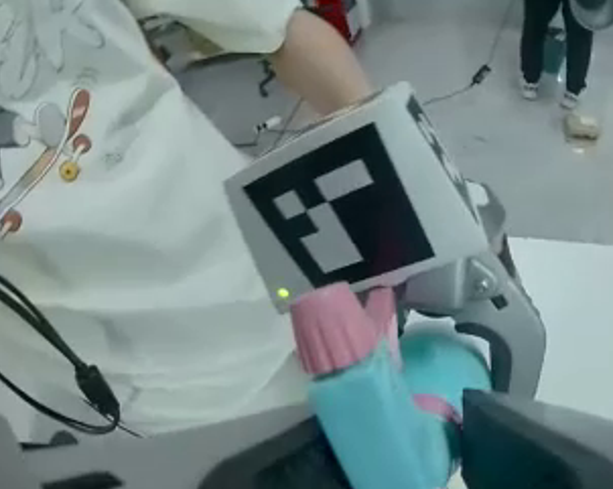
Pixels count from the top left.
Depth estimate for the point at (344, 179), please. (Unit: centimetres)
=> 9.0 cm
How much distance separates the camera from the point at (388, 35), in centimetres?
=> 238.0 cm
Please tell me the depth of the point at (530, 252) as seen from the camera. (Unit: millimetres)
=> 444 mm
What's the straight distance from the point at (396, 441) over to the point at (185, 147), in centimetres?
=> 28.1 cm
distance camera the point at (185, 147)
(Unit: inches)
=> 11.0 in
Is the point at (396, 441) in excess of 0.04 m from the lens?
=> Yes
